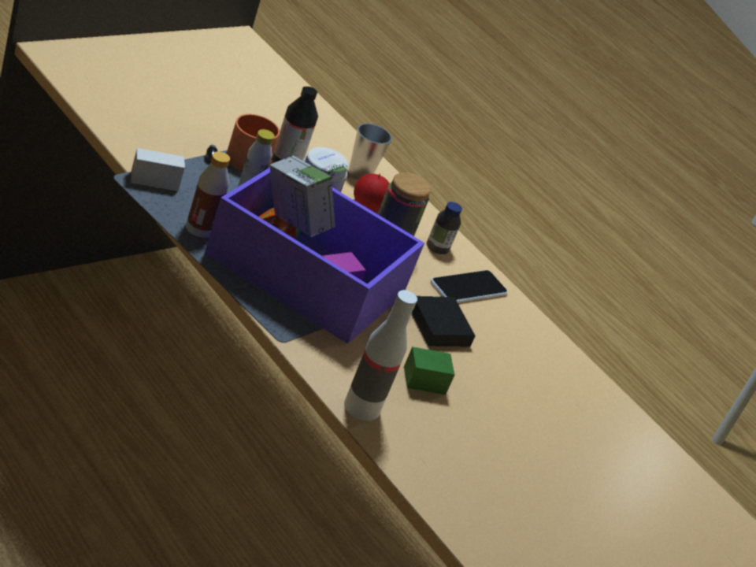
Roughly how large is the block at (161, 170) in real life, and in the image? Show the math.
Actual span: about 8.9 cm
Endpoints: (133, 165), (182, 174)
Apparent span = sqrt((182 - 133)^2 + (174 - 165)^2) = 50 px
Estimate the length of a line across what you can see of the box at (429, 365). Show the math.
Actual span: about 6.6 cm
Endpoints: (425, 390), (433, 351)
Apparent span = sqrt((433 - 425)^2 + (390 - 351)^2) = 40 px
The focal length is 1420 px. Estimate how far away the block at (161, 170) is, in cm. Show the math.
Distance = focal length * actual span / apparent span = 1420 * 8.9 / 50 = 252.8 cm
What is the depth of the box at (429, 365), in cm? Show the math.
Distance = focal length * actual span / apparent span = 1420 * 6.6 / 40 = 234.3 cm
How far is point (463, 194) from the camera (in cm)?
411.8
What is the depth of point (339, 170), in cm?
253.9
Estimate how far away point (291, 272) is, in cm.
237.0
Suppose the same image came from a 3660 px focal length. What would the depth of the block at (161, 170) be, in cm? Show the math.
Distance = focal length * actual span / apparent span = 3660 * 8.9 / 50 = 651.5 cm
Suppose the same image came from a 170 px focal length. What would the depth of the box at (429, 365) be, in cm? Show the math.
Distance = focal length * actual span / apparent span = 170 * 6.6 / 40 = 28.1 cm
